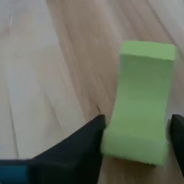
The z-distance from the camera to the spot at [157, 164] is 3 inches.
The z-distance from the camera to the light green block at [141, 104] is 4 inches.
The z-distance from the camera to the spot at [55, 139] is 5 inches.
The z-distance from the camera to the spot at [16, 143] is 5 inches.
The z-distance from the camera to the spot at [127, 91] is 4 inches.
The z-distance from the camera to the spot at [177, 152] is 3 inches.
